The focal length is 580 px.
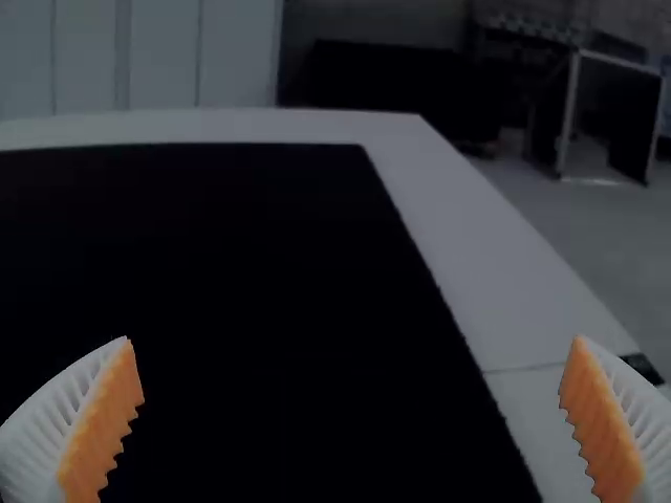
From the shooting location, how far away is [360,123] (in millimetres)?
1039

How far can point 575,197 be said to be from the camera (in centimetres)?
293.8

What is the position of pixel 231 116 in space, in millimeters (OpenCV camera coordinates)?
(-202, -262, 1004)

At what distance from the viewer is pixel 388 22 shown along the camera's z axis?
12.270 feet

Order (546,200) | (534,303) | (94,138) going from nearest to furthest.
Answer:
(534,303)
(94,138)
(546,200)

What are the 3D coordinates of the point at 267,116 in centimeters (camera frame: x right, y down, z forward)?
(-13.7, -26.5, 102.2)

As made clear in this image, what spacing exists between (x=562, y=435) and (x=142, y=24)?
174.3 cm

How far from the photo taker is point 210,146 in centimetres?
82.8

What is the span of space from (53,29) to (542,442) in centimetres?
185.5

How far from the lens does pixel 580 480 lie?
33.9cm

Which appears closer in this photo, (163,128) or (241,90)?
(163,128)

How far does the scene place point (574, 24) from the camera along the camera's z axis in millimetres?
3735

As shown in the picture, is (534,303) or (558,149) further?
(558,149)

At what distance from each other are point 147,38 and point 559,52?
315.2 cm

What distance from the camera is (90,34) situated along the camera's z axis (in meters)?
1.585

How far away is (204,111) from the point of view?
102.4 cm

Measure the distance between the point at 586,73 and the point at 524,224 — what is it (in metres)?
2.964

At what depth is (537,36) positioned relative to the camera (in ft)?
11.974

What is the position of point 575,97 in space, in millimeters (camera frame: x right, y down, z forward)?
(1329, -943, 2958)

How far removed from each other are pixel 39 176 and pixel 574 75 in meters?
2.945

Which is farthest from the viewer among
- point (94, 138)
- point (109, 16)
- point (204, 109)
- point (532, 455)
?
point (109, 16)

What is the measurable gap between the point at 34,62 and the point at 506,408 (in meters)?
1.840

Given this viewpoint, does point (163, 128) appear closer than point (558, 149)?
Yes
